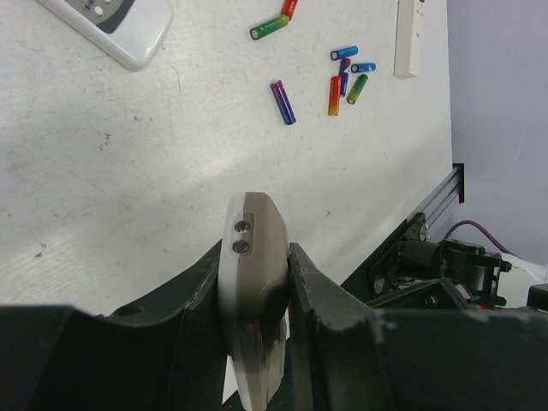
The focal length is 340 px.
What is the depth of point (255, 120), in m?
0.310
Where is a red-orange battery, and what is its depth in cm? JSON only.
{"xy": [336, 80], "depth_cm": 37.5}
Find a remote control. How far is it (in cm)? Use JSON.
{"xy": [128, 29], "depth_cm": 20.9}
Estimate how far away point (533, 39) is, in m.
0.547
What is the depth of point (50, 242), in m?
0.207
